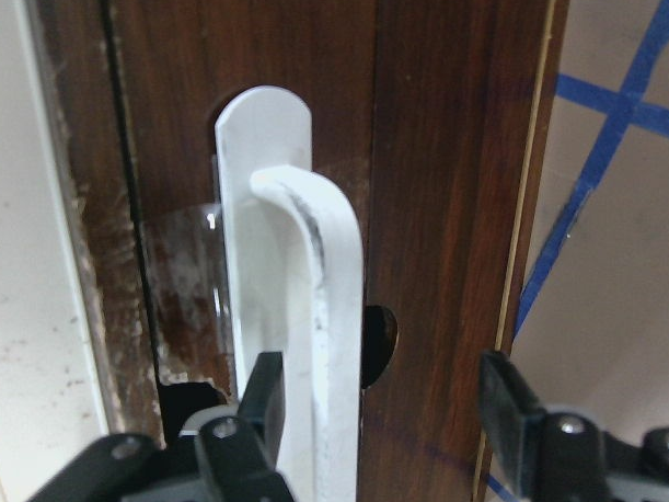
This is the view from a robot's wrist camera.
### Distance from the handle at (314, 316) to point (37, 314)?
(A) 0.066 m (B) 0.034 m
(A) 0.066 m

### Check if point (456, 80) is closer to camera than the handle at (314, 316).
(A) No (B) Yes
(A) No

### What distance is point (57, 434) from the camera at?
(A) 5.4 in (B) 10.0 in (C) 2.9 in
(A) 5.4 in

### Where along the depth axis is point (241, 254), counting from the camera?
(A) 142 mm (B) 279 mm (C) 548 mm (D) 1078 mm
(A) 142 mm

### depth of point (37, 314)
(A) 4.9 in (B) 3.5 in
(A) 4.9 in

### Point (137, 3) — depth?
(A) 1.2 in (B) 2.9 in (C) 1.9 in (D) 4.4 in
(D) 4.4 in

